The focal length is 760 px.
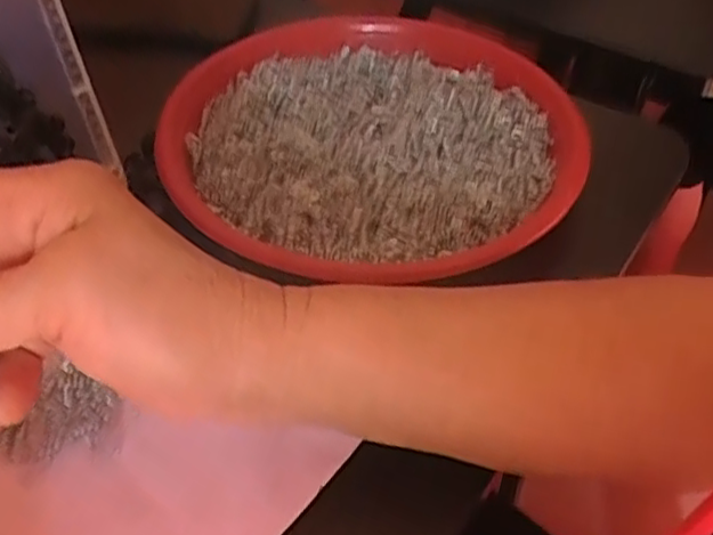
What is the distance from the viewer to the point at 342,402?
265 mm

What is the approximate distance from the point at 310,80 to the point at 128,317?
0.298 m

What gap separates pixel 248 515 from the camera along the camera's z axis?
0.979 ft

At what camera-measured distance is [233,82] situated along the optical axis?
48.4cm

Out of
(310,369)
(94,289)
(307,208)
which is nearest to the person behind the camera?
(94,289)

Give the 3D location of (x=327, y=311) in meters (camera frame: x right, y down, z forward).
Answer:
(-0.010, 0.015, 0.261)

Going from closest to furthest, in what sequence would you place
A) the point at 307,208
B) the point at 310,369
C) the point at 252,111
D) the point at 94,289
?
the point at 94,289 → the point at 310,369 → the point at 307,208 → the point at 252,111

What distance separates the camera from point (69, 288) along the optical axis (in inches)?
8.77

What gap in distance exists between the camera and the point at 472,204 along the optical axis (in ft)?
1.334

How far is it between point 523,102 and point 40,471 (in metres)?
0.327

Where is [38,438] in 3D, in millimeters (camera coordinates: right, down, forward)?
(-132, 71, 320)

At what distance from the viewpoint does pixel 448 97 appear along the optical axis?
45.3cm

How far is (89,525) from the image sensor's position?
11.74 inches

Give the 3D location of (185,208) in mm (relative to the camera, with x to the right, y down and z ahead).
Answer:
(-88, -30, 393)

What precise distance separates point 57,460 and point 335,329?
0.141 m

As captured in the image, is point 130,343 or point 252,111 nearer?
point 130,343

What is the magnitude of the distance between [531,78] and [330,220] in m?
0.167

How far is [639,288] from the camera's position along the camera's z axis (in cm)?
30.5

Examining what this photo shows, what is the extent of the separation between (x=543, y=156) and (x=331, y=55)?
0.159 meters

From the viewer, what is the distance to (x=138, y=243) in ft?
0.762

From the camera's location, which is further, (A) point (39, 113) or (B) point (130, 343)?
(A) point (39, 113)

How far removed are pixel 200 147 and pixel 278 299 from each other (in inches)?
8.15

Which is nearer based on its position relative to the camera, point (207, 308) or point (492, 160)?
point (207, 308)
